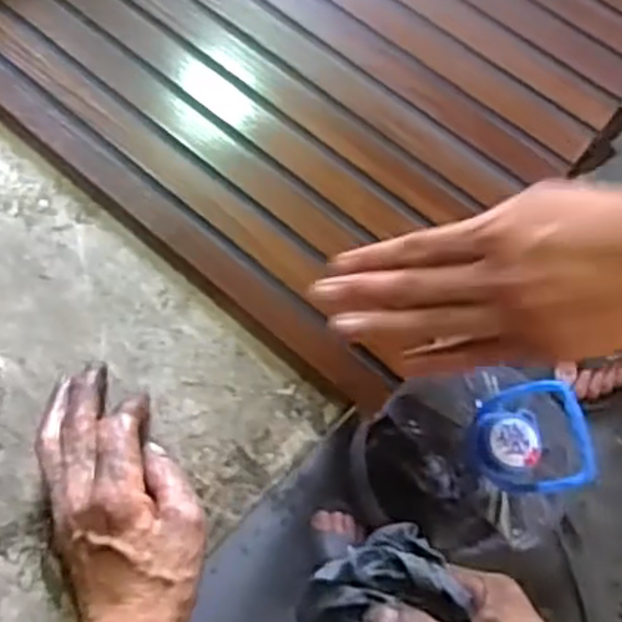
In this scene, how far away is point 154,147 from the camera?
551mm

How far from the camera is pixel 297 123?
0.574 metres

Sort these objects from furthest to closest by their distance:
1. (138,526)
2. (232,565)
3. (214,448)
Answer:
1. (232,565)
2. (214,448)
3. (138,526)

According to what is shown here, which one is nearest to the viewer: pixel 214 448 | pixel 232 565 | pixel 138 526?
pixel 138 526

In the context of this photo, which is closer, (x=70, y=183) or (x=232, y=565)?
(x=70, y=183)

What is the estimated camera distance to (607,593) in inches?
51.20

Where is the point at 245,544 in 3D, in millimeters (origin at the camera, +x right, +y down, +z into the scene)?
(-102, 338, 1273)

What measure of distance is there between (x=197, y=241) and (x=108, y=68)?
14.7cm

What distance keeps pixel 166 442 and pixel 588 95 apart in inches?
14.61

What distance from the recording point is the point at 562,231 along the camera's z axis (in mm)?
435

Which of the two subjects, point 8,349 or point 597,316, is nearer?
point 597,316

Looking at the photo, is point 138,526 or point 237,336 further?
point 237,336

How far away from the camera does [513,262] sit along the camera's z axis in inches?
17.43

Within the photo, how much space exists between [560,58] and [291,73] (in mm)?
191

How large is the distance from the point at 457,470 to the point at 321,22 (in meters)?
0.777

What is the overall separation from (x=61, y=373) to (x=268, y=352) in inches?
5.18

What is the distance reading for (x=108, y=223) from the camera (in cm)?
54.4

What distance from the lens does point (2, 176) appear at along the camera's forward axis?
0.545 metres

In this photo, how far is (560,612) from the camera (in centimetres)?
126.0

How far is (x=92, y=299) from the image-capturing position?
0.529 m

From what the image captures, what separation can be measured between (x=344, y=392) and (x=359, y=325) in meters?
0.059

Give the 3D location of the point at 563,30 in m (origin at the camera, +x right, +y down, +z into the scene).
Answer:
(0.181, -0.205, 0.604)

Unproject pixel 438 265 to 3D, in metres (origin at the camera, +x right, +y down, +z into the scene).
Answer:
(0.067, -0.027, 0.463)
